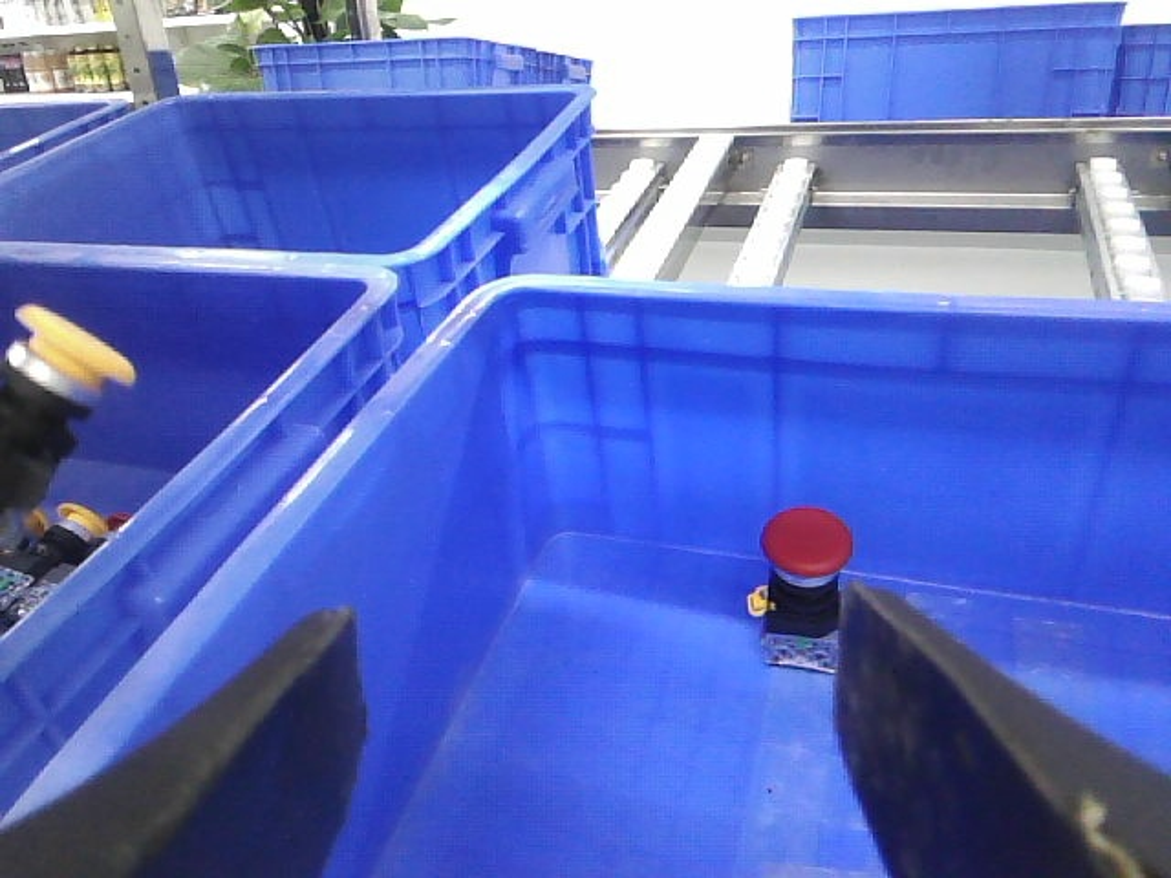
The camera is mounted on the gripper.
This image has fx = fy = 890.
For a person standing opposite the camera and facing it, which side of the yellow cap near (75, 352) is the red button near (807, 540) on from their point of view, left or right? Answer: left
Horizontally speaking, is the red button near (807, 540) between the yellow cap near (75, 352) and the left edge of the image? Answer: no
